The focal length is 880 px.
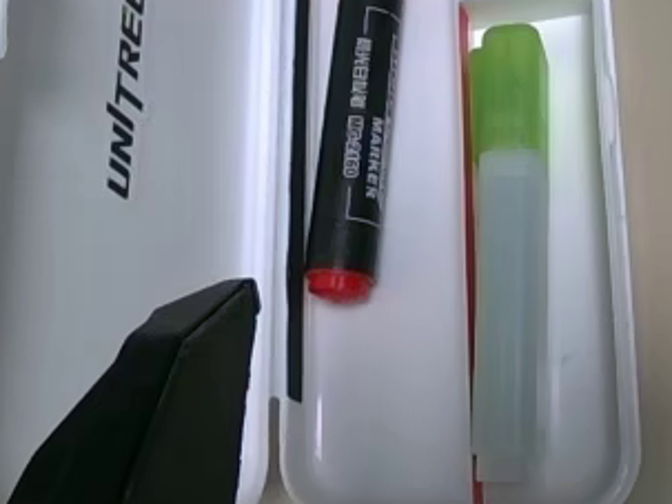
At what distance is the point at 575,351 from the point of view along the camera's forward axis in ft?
0.669

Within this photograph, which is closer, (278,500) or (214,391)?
(214,391)

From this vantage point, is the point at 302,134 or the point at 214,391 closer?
the point at 214,391

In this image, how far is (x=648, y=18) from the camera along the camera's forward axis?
22.4 cm

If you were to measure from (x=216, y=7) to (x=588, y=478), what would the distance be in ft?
0.494

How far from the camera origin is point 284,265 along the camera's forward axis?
22.7 cm

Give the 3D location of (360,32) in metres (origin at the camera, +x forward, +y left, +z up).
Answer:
(0.237, -0.007, 0.059)

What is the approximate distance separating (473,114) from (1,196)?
0.110m

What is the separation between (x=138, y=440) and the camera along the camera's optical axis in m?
0.087

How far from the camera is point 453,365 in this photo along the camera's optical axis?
0.699ft

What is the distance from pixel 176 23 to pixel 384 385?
0.102 meters

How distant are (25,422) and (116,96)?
0.074 metres

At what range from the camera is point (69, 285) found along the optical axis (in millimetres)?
182

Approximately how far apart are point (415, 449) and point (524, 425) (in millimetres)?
28

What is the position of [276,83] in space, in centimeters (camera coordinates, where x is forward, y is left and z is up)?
(24.2, 1.6, 4.5)

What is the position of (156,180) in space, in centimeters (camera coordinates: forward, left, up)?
(20.7, 4.0, 1.6)

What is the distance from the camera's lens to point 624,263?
0.204 metres

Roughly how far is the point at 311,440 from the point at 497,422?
0.160ft

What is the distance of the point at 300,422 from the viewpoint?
0.724 feet

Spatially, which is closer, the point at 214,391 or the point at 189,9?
the point at 214,391

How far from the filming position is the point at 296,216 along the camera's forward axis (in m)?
0.235
